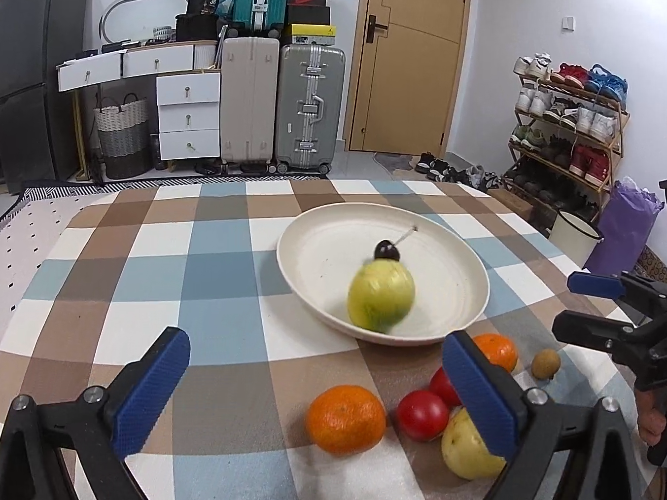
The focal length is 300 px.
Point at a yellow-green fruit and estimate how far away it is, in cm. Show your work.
Location: (379, 301)
Edges: (350, 286), (412, 304)
Size in pixels = √((412 - 350)² + (304 - 286)²) = 65 px
Actual size ≈ 4.6 cm
Distance from the camera = focal length · actual size / size in pixels = 300 · 4.6 / 65 = 21.2 cm
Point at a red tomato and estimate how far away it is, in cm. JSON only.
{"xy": [423, 414], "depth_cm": 14.1}
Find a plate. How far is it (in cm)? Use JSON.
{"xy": [322, 250], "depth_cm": 30.0}
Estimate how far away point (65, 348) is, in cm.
16.3
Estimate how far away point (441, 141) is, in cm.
234.8
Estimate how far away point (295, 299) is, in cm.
24.8
